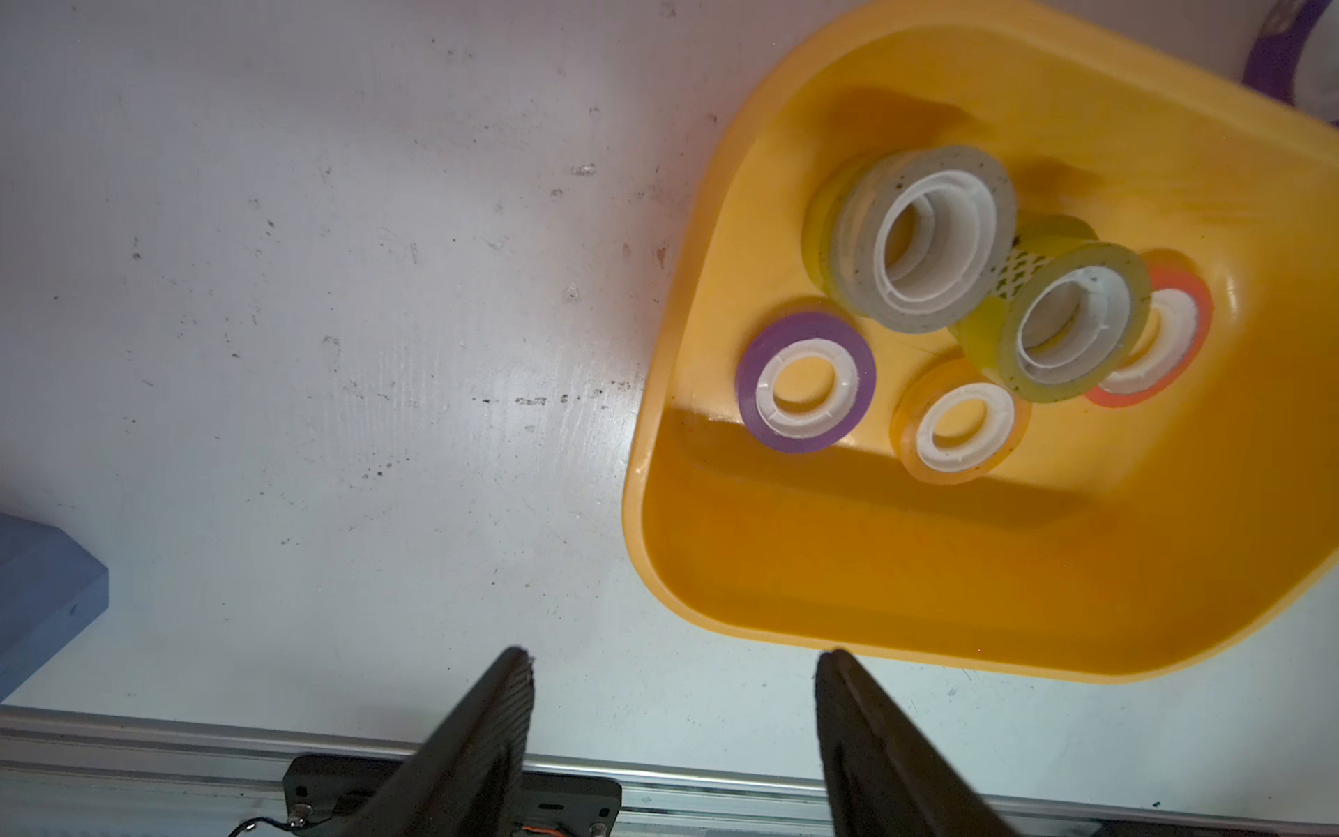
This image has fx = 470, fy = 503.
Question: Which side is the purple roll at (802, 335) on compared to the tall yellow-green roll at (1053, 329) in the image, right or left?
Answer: left

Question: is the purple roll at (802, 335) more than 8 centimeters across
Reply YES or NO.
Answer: NO

